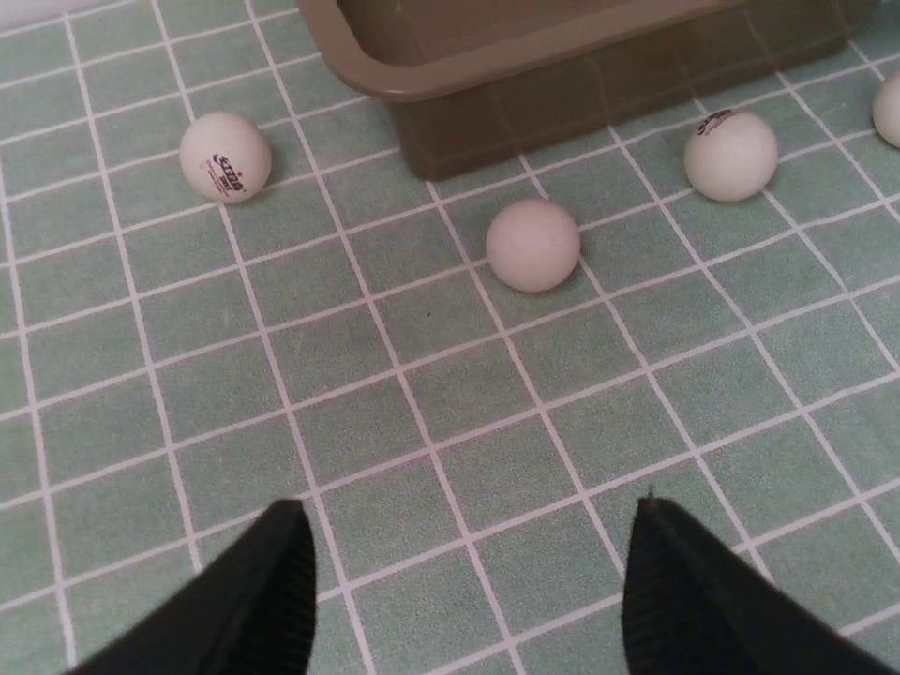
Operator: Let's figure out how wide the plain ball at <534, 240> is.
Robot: approximately 3.8 cm
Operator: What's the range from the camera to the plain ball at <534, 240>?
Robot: approximately 34.6 cm
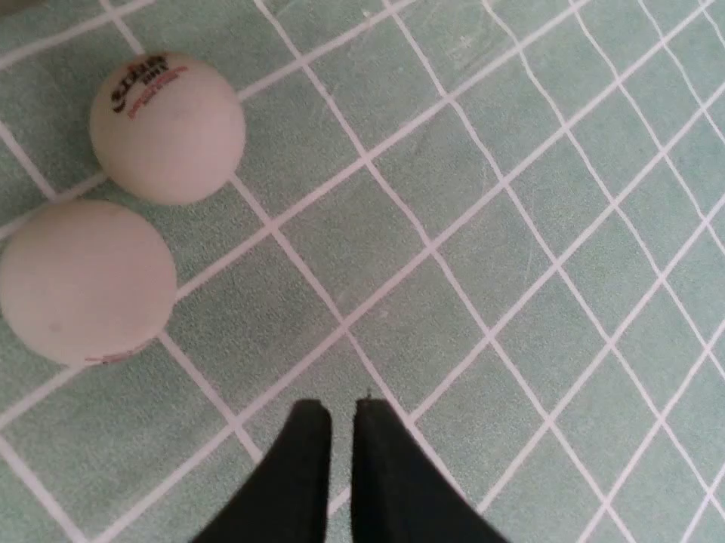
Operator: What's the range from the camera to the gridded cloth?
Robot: approximately 25.3 cm
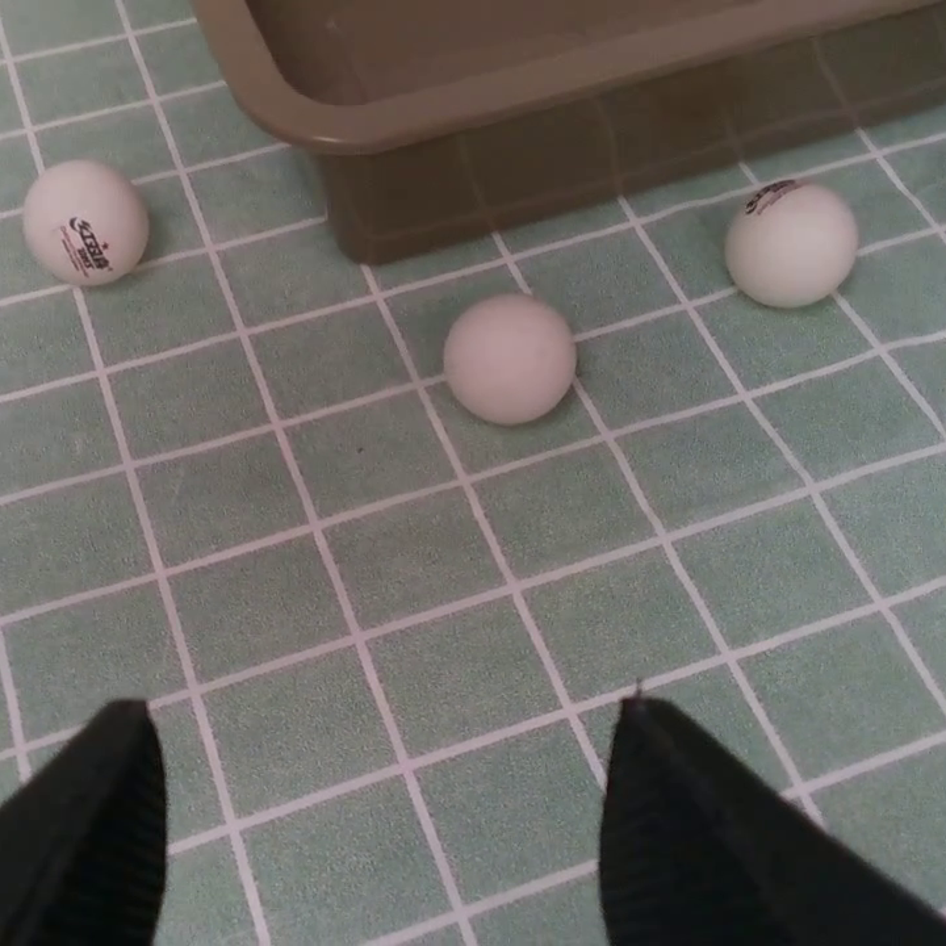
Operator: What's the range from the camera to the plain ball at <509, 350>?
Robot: approximately 34.7 cm
